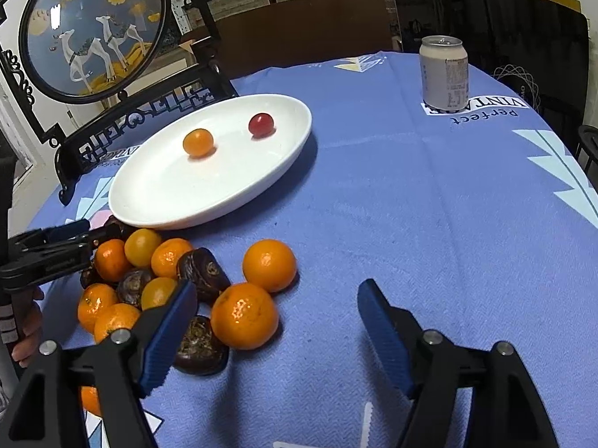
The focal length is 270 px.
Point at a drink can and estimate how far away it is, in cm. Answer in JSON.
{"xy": [445, 71], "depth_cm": 24.1}
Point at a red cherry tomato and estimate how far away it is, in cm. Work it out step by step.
Location: (261, 124)
Edges: (249, 130), (274, 121)
Size in the image = √((274 - 249)² + (130 - 121)²) = 27 px
Real size ≈ 3.2 cm
Depth = focal length · real size / size in the image = 270 · 3.2 / 27 = 32.0 cm
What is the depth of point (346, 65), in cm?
45.8
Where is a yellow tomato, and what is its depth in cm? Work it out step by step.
Location: (198, 143)
Edges: (184, 150), (212, 136)
Size in the image = √((212 - 184)² + (150 - 136)²) = 31 px
Real size ≈ 3.8 cm
Depth = focal length · real size / size in the image = 270 · 3.8 / 31 = 33.1 cm
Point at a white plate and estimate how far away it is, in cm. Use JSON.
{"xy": [187, 195], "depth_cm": 28.4}
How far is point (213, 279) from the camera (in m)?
0.176
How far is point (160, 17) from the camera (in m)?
0.342
